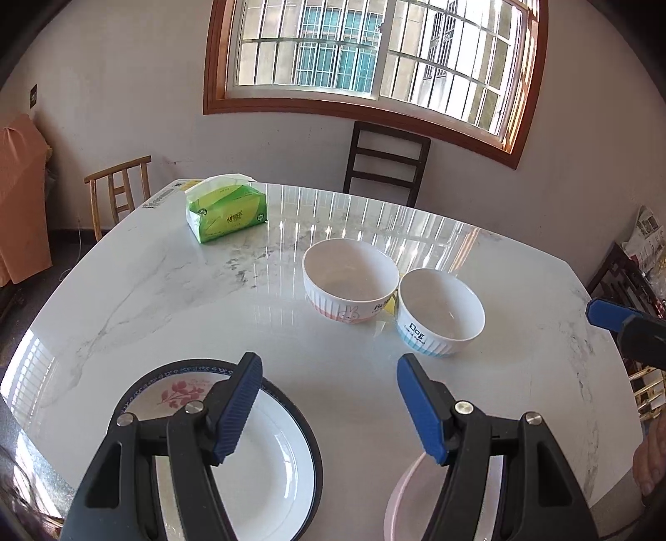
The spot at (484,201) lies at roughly 1.08 meters from the camera.
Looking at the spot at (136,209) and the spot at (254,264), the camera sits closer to the spot at (254,264).
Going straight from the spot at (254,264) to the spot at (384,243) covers 0.24 meters.
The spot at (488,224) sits 1.16 meters from the camera.
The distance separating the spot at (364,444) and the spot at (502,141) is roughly 1.43 meters.
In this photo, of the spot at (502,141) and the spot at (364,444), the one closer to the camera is the spot at (364,444).
